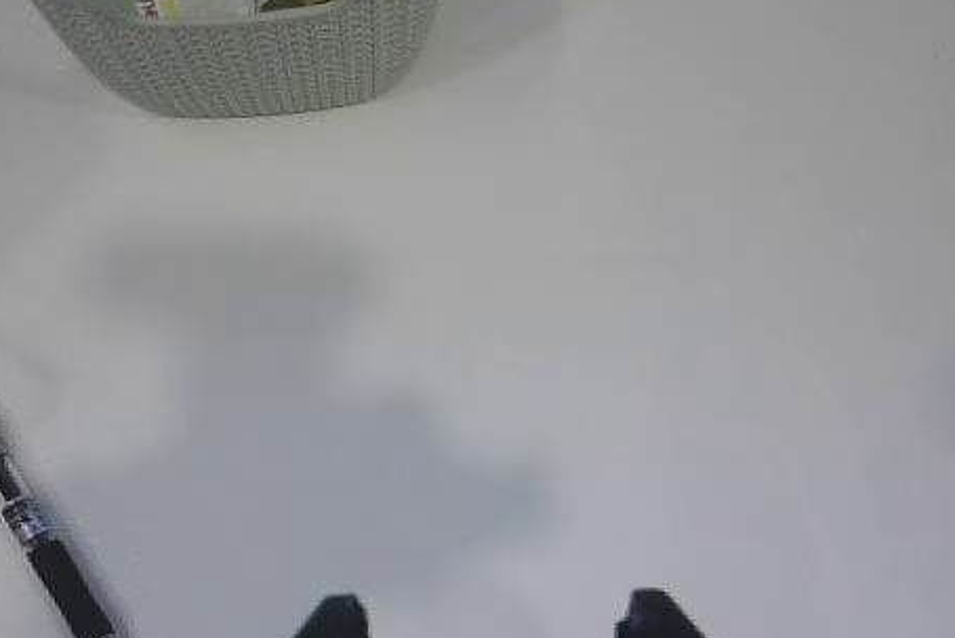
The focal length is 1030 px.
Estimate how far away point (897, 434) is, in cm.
38.8
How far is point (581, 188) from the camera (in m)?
0.41
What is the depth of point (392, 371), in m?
0.39
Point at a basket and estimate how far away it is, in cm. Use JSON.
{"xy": [242, 36], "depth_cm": 34.7}
